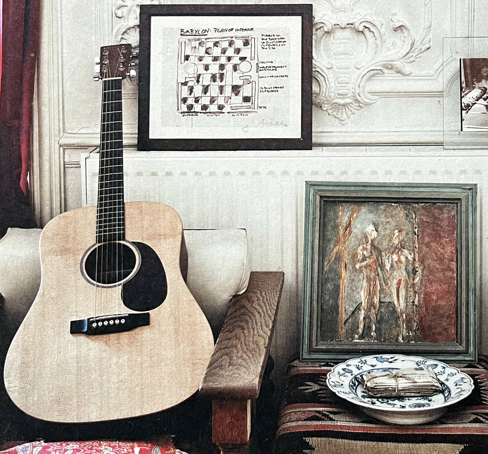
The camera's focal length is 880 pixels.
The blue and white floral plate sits 1.6 metres from the camera.
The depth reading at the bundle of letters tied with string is 1.7 metres.
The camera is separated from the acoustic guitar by 1.8 metres.
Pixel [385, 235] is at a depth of 2.0 metres.
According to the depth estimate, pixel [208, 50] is 2.1 metres from the camera.
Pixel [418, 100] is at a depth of 2.2 metres.
